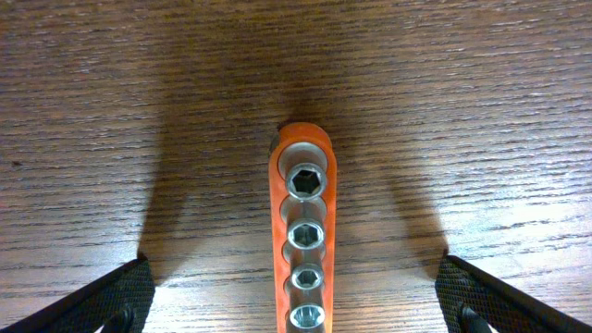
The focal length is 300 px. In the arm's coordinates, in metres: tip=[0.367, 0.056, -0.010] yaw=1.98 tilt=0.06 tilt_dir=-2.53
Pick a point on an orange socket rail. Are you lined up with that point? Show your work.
Orange socket rail: at (301, 132)
Going straight down, the gripper lands at: (293, 273)
Error right in the picture: about 0.001 m
Error up in the picture: about 0.048 m
Picture right, in the arm's axes = (cos(yaw), sin(yaw)) = (cos(1.98), sin(1.98)) = (-0.398, 0.917)
Picture up, in the arm's axes = (-sin(yaw), cos(yaw)) = (-0.917, -0.398)
Move = error right * picture right + error up * picture up = 0.001 * (-0.398, 0.917) + 0.048 * (-0.917, -0.398) = (-0.044, -0.018) m
New position = tip + move = (0.367, 0.056) + (-0.044, -0.018) = (0.323, 0.038) m
Distance to move = sqrt((-0.044)^2 + (-0.018)^2) = 0.048 m
Lined up (within 0.02 m)? 0.048 >= 0.02, so no
